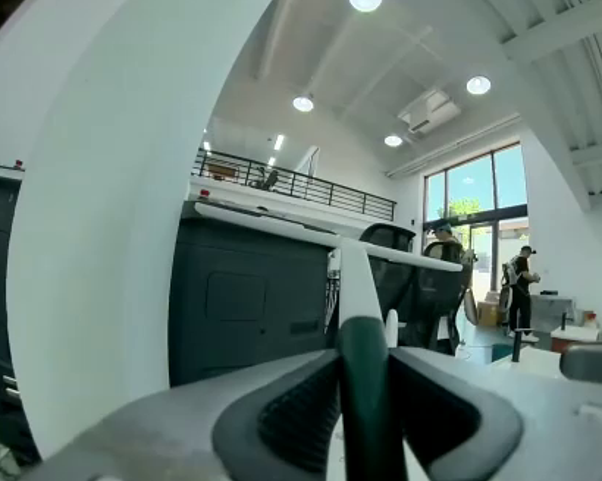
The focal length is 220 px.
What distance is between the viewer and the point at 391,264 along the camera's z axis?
1.071m

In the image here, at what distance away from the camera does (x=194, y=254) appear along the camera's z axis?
1.796ft

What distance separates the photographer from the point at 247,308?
59.1 cm

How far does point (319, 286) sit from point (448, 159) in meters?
6.314

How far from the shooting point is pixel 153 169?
11.25 inches

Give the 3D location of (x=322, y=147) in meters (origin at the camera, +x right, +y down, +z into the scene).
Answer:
(0.550, -2.735, 6.168)

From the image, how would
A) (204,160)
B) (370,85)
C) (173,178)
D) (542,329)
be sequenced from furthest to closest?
(204,160)
(370,85)
(542,329)
(173,178)

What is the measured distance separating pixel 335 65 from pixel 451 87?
277.1 cm

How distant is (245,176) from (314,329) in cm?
588.7

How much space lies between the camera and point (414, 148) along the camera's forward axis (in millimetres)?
5801

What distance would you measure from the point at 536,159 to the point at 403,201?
4.101 meters

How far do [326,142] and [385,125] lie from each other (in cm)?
187.7

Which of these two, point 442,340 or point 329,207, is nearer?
point 442,340

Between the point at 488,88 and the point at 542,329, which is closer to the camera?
the point at 542,329

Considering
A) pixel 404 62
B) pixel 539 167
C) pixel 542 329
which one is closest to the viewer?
pixel 542 329

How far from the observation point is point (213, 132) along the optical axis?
5.627 metres

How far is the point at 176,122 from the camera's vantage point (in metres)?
0.317

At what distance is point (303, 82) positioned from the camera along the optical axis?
5.246m

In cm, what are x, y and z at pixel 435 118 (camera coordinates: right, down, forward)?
(332.6, -323.2, 453.0)

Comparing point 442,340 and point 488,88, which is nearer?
point 442,340

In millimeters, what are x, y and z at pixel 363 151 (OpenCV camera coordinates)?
(1903, -2856, 6516)

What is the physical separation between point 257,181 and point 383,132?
13.566ft

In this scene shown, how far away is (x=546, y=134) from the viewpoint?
1.126 m
